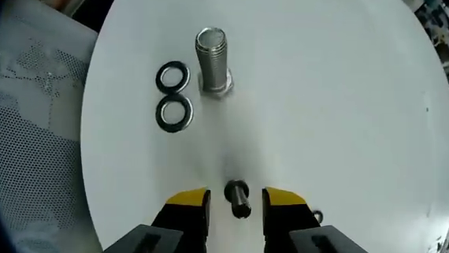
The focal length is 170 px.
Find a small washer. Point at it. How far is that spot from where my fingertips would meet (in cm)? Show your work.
Where the fingertips would meet: pixel (243, 184), depth: about 12.8 cm
Small washer: pixel (167, 90), depth: about 14.9 cm
Forward = object depth - fingertip depth = 14.9 - 12.8 = 2.1 cm
Right of the fingertips: about -7.0 cm
Down from the fingertips: about -8.0 cm
Distance = sqrt(forward^2 + right^2 + down^2) = sqrt(2.1^2 + (-7.0)^2 + (-8.0)^2) = 10.8 cm
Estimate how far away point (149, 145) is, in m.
0.14
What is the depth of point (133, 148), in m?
0.14
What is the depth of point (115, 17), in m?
0.18
